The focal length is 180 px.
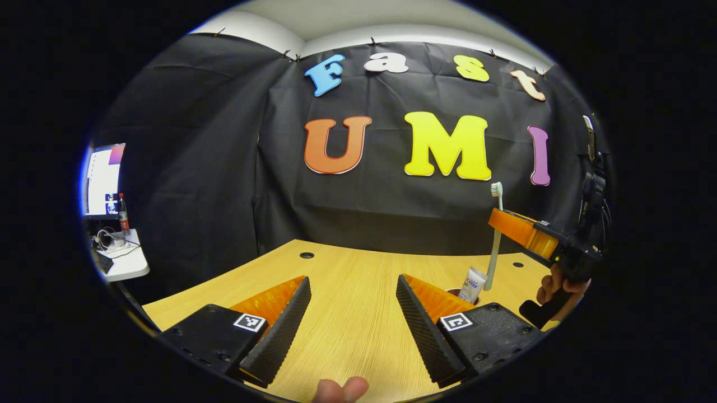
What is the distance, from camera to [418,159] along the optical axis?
0.584 m

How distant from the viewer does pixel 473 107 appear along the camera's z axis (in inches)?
19.78

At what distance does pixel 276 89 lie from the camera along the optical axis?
639 mm

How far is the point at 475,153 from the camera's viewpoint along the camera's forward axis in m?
0.525

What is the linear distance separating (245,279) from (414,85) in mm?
953

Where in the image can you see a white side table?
[125, 263]

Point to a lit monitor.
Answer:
(103, 179)

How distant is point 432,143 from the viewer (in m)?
0.566

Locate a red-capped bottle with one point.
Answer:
(122, 215)

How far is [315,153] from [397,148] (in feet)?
1.059

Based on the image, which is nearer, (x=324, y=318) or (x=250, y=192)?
(x=324, y=318)

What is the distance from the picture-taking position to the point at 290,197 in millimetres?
689

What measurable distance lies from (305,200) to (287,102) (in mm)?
535

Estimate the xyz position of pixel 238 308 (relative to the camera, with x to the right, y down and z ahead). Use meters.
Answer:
(-0.074, 0.074, 0.076)

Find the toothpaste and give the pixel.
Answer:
(472, 284)

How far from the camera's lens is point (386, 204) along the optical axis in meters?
0.617

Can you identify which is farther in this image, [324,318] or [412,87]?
[412,87]

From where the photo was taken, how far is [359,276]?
0.435m

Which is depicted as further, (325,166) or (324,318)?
(325,166)

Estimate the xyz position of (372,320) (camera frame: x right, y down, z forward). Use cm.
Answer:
(3.0, 24.3, 26.7)

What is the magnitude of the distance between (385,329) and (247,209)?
70.1cm

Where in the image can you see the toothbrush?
[495,241]
